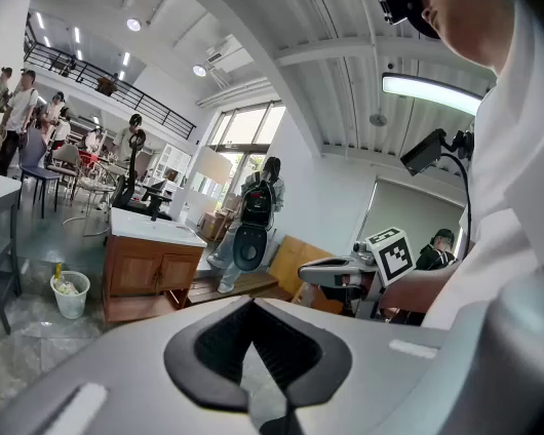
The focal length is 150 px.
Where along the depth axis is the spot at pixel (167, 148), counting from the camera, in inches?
161.6

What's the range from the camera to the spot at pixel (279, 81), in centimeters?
154.8

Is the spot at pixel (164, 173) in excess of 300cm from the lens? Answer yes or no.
yes

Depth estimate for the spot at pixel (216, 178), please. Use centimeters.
385.9

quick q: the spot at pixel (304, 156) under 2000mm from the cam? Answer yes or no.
no

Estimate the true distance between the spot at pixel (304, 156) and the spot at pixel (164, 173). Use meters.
4.513

